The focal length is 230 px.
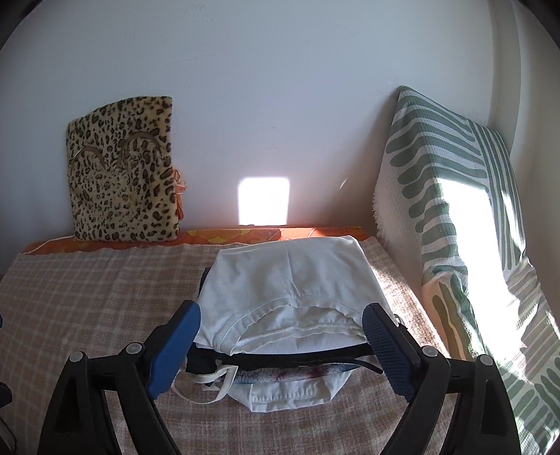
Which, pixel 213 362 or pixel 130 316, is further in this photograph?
pixel 130 316

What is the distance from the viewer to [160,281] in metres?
0.393

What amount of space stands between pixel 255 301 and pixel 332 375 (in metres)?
0.141

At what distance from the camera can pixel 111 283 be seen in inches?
14.51

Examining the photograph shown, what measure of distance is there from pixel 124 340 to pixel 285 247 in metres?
0.319

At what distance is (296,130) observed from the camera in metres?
0.543

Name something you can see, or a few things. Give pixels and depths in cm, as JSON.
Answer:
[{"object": "green-and-white striped pillow", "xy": [447, 212], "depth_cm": 40.6}, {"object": "white garment", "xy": [288, 277], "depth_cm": 31.0}]

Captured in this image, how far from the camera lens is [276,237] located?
0.552 metres

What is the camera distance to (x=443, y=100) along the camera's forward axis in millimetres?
499

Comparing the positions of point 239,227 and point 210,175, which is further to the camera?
point 239,227

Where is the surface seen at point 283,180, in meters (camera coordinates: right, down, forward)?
(0.009, -0.129, 0.616)

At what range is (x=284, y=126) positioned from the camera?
1.752 feet

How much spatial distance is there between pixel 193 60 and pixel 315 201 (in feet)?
1.704

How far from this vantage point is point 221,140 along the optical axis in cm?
53.1

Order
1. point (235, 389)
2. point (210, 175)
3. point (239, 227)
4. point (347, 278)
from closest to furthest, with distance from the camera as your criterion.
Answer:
point (235, 389)
point (347, 278)
point (210, 175)
point (239, 227)

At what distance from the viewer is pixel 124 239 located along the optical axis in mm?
481

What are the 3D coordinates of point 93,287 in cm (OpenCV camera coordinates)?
(-39.9, 12.0, 35.1)

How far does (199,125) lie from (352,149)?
41.0 cm
